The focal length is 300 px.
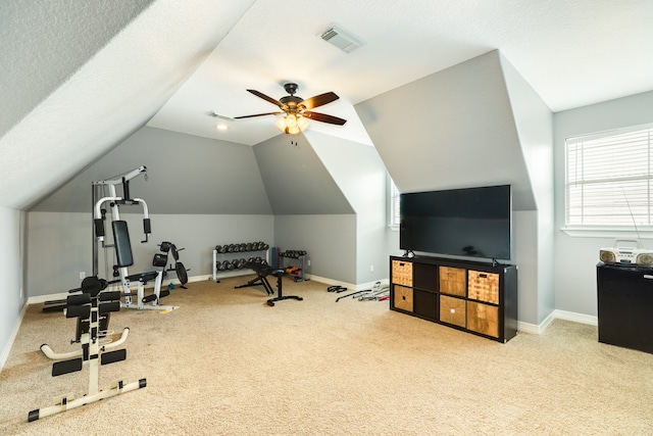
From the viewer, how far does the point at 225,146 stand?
225 inches

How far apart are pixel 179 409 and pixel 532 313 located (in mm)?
3869

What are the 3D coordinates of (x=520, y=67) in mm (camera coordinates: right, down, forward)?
(1900, -1466, 2908)

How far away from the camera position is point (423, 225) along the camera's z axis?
431cm

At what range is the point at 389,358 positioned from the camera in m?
2.93

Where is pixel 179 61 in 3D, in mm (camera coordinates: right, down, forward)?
(-1081, -1145, 2182)

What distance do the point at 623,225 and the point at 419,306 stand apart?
2.66 meters

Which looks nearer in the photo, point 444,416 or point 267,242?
point 444,416

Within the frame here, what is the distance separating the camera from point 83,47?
3.98 feet

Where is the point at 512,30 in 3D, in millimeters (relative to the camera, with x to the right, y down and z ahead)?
(1457, -1469, 2328)

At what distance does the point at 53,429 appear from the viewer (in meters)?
1.97

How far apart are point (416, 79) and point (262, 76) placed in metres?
1.63

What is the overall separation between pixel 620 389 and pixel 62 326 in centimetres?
600

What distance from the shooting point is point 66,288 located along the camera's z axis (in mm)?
5242

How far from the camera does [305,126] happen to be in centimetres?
371

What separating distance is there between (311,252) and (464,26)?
17.0 feet

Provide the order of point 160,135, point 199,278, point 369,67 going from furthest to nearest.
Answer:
point 199,278 → point 160,135 → point 369,67

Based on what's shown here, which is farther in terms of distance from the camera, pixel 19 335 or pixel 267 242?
pixel 267 242

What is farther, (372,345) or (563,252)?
(563,252)

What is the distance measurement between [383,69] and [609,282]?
11.0 ft

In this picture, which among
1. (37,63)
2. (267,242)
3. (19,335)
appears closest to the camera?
(37,63)

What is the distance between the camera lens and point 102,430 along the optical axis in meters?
1.96

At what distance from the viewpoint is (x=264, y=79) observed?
3164 mm
